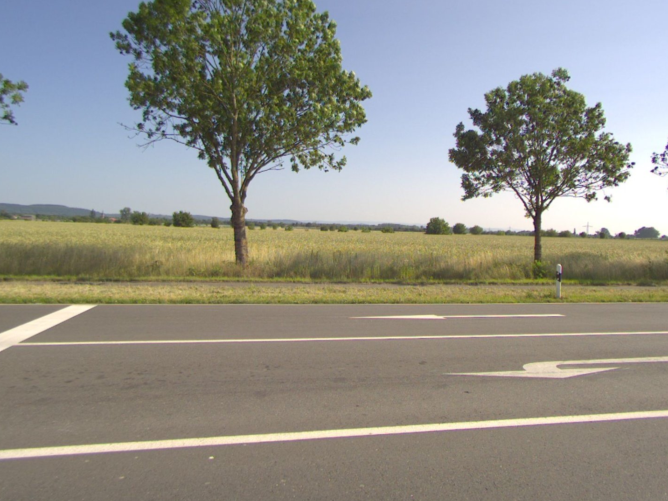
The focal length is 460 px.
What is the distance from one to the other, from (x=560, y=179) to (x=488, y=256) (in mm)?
5386

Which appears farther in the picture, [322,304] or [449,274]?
[449,274]

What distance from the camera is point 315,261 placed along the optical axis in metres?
21.4

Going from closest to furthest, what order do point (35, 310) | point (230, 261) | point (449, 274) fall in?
point (35, 310) < point (230, 261) < point (449, 274)

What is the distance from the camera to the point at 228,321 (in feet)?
25.2

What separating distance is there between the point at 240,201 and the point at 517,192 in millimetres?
13828

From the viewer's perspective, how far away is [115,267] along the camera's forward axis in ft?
59.2

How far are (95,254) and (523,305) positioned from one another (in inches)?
662

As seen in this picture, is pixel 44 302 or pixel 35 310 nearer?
pixel 35 310

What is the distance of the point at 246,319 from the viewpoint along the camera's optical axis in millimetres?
7867

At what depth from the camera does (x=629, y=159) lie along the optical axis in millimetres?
22449

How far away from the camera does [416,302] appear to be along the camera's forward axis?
1123 cm

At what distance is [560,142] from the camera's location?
20.5 m

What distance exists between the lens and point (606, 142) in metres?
19.5

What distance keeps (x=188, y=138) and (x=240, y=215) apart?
6.50m

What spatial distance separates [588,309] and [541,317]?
2.26 metres

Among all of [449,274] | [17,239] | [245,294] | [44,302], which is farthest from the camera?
[17,239]

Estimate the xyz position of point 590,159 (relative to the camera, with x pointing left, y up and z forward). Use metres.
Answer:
(-12.08, 4.12, 22.04)

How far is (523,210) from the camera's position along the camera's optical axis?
2329cm

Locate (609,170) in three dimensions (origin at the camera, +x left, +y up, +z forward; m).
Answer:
(-12.46, 3.49, 21.20)

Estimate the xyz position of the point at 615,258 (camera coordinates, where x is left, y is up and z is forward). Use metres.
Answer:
(-17.33, -0.44, 28.97)

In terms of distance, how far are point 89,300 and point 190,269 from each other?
8.34 meters

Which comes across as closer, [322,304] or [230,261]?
[322,304]
